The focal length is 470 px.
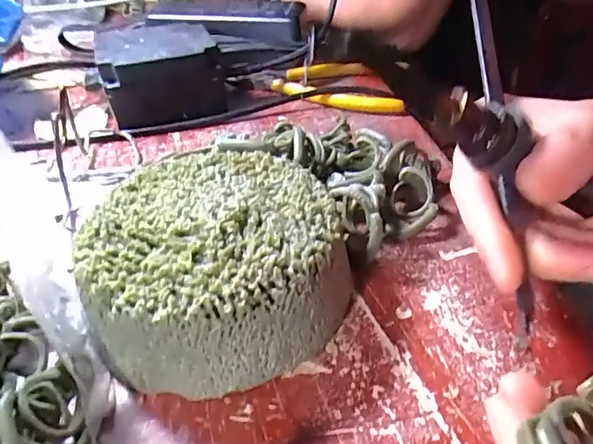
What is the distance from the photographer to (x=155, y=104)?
33.2cm

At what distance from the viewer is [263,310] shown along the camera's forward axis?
0.161 meters

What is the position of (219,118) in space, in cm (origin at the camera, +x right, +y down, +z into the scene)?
(-5.4, -7.4, 33.6)

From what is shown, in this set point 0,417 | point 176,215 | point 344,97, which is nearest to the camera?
point 0,417

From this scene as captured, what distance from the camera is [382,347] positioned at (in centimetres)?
18.5

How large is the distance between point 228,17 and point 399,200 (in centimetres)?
22.9

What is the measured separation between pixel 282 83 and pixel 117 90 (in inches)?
4.77

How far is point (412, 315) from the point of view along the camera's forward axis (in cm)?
19.5

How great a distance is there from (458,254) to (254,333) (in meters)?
0.112

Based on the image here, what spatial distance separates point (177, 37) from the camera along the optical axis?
346 mm

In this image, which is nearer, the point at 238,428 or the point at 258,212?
the point at 238,428

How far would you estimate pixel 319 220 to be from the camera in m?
0.186

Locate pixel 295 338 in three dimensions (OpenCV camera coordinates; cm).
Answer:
(0.0, 4.3, 17.4)

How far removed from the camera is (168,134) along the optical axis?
333 millimetres

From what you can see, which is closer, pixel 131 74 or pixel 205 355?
pixel 205 355

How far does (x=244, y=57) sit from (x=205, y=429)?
0.267 metres

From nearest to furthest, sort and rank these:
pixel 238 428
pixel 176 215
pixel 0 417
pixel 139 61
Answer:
pixel 0 417
pixel 238 428
pixel 176 215
pixel 139 61

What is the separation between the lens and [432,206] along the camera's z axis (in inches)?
9.13

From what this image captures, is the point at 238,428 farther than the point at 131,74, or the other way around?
the point at 131,74

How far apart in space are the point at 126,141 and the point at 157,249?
0.577 ft

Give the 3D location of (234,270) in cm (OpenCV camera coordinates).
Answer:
(-2.1, 1.7, 16.3)

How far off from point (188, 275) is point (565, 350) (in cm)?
14.5

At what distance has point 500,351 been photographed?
17.7 cm
